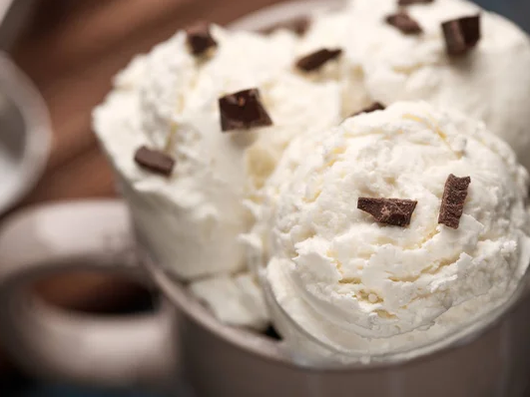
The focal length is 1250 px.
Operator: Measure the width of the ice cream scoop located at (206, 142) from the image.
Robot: around 0.048 meters
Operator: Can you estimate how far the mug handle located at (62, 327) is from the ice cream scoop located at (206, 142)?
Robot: around 0.106 meters
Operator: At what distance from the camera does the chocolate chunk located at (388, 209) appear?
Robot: around 0.215 meters
